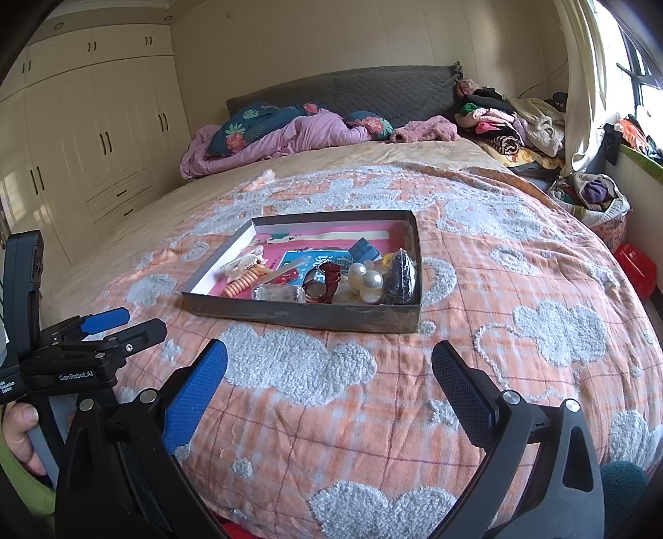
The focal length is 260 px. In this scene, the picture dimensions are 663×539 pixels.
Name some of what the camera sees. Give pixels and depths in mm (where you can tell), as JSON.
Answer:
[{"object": "brown bracelet", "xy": [321, 282]}, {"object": "orange coil hair tie", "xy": [243, 284]}, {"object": "shallow dark box", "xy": [298, 313], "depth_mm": 266}]

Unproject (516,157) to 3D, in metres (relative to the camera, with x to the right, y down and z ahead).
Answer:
(1.158, -0.711, 1.135)

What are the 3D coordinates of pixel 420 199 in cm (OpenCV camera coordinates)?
(20.6, -16.5, 53.6)

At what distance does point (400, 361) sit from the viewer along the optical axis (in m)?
0.227

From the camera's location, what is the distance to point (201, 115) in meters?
2.228

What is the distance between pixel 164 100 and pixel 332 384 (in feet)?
10.366

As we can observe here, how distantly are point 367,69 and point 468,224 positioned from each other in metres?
2.040

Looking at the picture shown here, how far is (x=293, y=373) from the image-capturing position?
23.8 centimetres

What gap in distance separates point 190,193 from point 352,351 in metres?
1.276

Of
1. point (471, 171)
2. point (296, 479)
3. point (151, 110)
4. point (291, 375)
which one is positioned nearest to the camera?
point (296, 479)

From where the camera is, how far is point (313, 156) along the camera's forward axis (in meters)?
1.258

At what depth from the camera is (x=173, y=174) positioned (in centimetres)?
226.1

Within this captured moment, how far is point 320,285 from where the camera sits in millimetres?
290

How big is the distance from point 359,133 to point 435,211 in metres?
1.212

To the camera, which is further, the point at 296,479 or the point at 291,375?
the point at 291,375

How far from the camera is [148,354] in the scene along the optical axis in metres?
0.272

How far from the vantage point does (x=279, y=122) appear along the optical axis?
56.96 inches

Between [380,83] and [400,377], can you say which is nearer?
[400,377]
